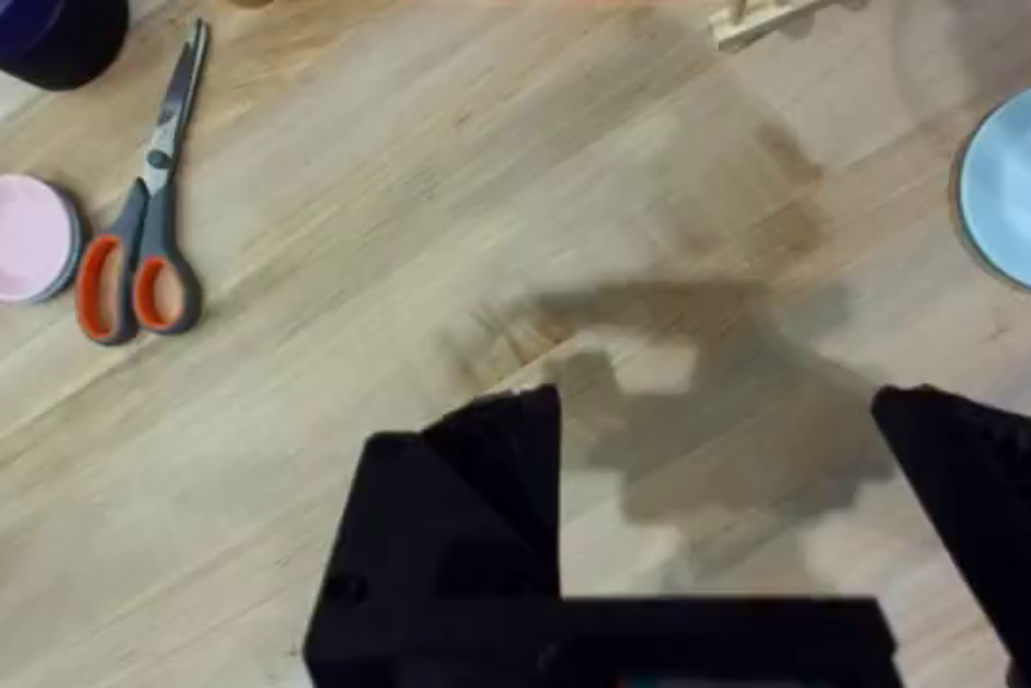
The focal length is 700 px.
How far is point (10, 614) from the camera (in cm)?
44.9
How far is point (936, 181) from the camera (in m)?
0.384
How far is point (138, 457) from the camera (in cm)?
44.0
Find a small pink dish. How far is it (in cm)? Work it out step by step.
Location: (14, 234)
Edge pixels: (18, 175), (18, 301)
Span in the image = 301 - 175 = 126 px
Real span ~ 7.9 cm
Distance from the camera = focal length * real span / span in the image = 700 * 7.9 / 126 = 43.9 cm
